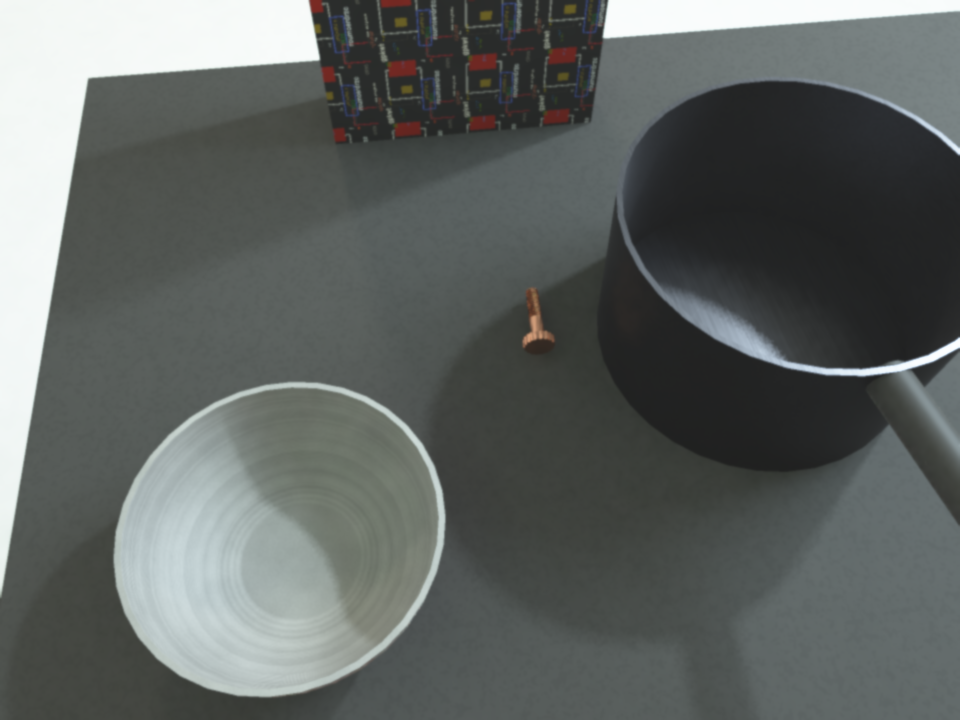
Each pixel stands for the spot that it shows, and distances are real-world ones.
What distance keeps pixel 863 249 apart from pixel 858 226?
0.017m

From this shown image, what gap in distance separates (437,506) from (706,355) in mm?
151

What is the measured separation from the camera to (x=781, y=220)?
59.3cm

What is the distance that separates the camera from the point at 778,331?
1.793ft

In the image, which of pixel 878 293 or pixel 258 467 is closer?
pixel 258 467

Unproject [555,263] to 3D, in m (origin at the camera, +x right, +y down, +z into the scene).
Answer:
(0.050, -0.064, 0.579)

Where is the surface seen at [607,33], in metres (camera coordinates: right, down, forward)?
(0.281, -0.719, 1.926)

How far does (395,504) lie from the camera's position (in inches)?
18.61

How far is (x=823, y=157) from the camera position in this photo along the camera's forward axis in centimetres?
54.1

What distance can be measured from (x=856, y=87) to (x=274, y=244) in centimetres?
45.2

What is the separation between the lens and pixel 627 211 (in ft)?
1.732

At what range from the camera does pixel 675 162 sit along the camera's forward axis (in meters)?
0.538

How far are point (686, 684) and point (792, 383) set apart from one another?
16.1cm

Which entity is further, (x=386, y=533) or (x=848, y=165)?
(x=848, y=165)

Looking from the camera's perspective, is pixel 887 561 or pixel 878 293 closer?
pixel 887 561

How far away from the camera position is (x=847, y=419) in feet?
1.461

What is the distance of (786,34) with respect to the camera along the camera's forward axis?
2.292 feet
